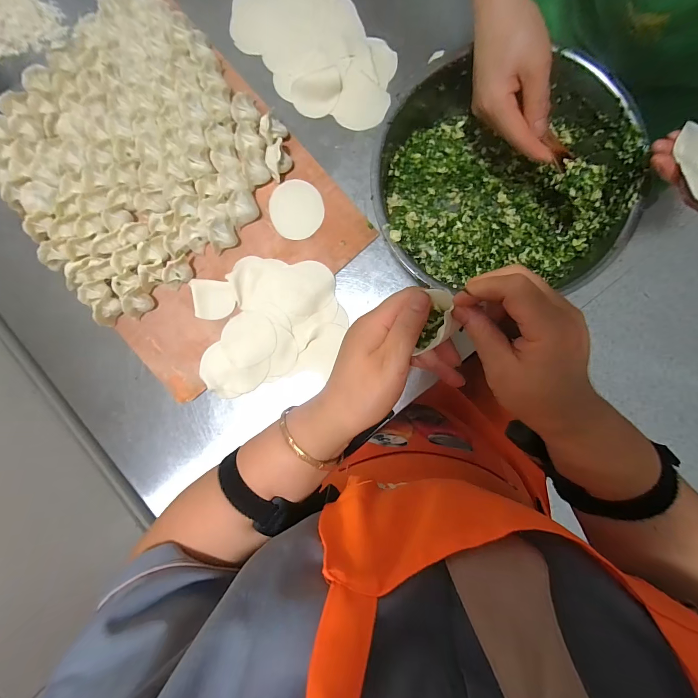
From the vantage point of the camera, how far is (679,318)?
1041mm

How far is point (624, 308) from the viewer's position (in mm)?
1042

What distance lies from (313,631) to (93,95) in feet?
2.054

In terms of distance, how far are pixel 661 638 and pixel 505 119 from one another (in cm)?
39.6

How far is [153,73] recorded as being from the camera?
424 mm

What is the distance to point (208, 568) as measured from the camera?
248mm

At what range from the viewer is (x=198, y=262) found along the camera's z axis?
1.476ft

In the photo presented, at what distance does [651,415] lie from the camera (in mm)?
1049

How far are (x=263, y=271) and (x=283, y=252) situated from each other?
38 mm

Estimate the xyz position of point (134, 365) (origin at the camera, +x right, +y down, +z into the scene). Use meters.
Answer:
(-0.299, 0.023, 0.462)

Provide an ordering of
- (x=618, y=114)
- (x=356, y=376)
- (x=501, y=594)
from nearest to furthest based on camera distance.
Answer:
(x=501, y=594)
(x=356, y=376)
(x=618, y=114)

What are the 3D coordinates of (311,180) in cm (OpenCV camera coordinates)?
(-5.0, -22.5, 44.1)

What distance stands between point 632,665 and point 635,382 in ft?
3.856

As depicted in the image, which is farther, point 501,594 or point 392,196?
point 392,196

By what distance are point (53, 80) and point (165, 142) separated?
6.81 inches

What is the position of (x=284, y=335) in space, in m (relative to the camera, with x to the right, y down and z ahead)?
(-0.085, -0.017, 0.437)

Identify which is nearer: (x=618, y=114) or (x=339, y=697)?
(x=339, y=697)

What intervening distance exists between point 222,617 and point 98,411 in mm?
430

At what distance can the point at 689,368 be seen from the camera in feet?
3.387

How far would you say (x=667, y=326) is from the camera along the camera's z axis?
3.373ft

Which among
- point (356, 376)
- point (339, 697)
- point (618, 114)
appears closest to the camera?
point (339, 697)

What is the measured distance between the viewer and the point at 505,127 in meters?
0.324

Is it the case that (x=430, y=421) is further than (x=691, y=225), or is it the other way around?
(x=691, y=225)
